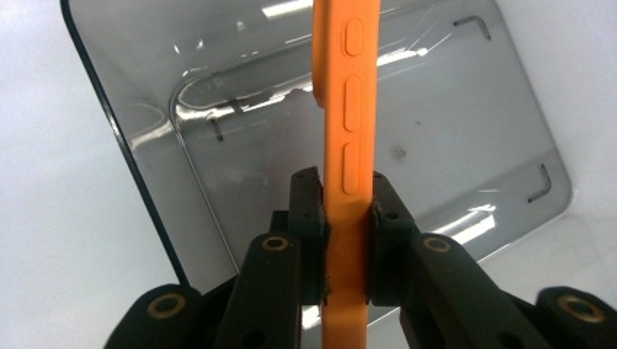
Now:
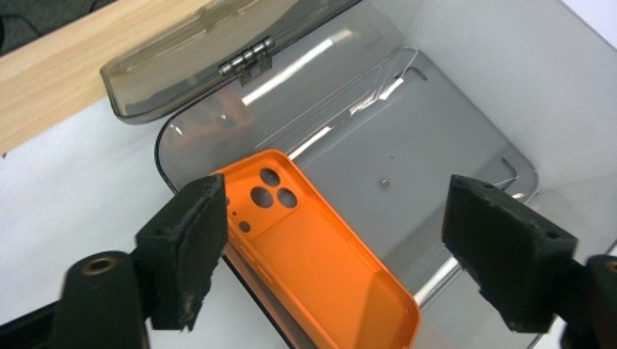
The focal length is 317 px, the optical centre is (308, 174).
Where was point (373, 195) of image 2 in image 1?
[381, 162]
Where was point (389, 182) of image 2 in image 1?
[405, 152]
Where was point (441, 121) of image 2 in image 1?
[489, 97]
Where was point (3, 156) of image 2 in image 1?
out of view
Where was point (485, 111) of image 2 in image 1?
[542, 101]
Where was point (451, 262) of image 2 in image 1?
hidden
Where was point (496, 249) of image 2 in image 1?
on the gripper
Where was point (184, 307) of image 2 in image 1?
on the gripper
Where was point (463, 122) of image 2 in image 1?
[513, 107]
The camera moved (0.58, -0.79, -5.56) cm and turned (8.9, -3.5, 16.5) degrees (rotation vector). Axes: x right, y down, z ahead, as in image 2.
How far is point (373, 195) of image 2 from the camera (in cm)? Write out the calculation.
Same point in image 1: (381, 162)
Lens distortion: small
Corrected for the turn = (381, 162) rotated by (-8.9, 3.5, -16.5) degrees = (402, 187)
Parallax in x = 402 − 373 = 29 px
Pixels from centre = 402 − 308 = 94 px
Depth = (focal length × move right − pixels from centre × move ahead) / parallax = (317 × 0.58 − 94 × (-5.56)) / 29 = (183.86 − (-522.64)) / 29 = 706.5 / 29 = 24.4 cm
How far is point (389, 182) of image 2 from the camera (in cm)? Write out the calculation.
Same point in image 1: (405, 152)
Lens distortion: small
Corrected for the turn = (405, 152) rotated by (-8.9, 3.5, -16.5) degrees = (422, 171)
Parallax in x = 422 − 389 = 33 px
Pixels from centre = 422 − 308 = 114 px
Depth = (focal length × move right − pixels from centre × move ahead) / parallax = (317 × 0.58 − 114 × (-5.56)) / 33 = (183.86 − (-633.84)) / 33 = 817.7 / 33 = 24.8 cm
